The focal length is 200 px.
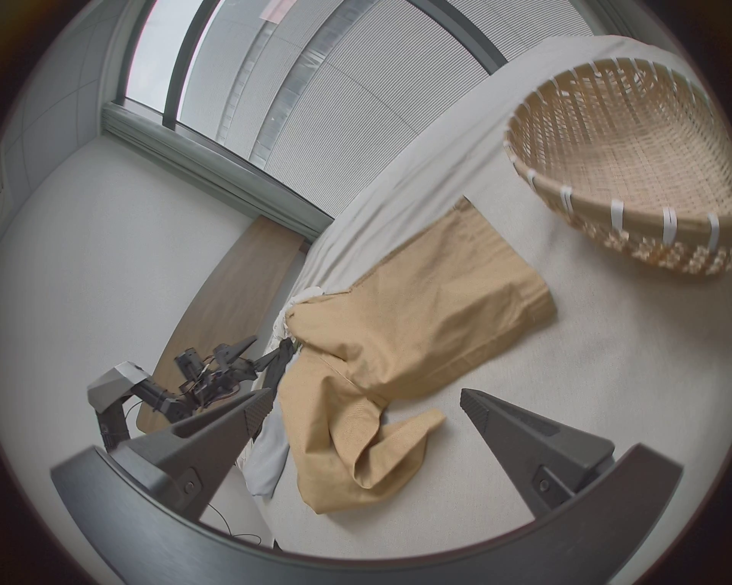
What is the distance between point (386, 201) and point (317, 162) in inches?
32.35

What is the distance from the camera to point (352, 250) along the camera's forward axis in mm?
609

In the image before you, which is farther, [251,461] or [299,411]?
[251,461]

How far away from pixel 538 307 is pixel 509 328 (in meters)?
0.028

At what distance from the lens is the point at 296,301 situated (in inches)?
24.49

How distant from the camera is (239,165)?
1053 mm

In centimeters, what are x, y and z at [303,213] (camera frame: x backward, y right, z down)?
(-127.6, -42.9, -54.9)

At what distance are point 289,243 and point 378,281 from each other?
3.862 ft

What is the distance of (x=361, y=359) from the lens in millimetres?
233

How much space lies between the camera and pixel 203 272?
3.165 feet

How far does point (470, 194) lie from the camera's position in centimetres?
27.2

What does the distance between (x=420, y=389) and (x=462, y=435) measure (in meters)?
0.060

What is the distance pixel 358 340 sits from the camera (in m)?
0.264

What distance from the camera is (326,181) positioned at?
3.893 ft

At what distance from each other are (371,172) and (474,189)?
1024 millimetres

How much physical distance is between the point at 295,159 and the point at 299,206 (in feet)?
1.023

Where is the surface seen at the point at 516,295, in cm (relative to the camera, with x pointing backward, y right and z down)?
(-13.4, 12.0, 0.1)

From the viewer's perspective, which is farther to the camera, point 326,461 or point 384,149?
point 384,149

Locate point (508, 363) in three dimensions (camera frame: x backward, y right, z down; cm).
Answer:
(-13.3, 11.6, 5.7)

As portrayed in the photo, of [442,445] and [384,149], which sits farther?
[384,149]

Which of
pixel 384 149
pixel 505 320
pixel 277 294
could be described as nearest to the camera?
pixel 505 320

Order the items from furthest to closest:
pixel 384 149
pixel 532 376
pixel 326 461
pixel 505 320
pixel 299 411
1. pixel 384 149
2. pixel 299 411
3. pixel 326 461
4. pixel 505 320
5. pixel 532 376

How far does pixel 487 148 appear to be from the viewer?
0.285m
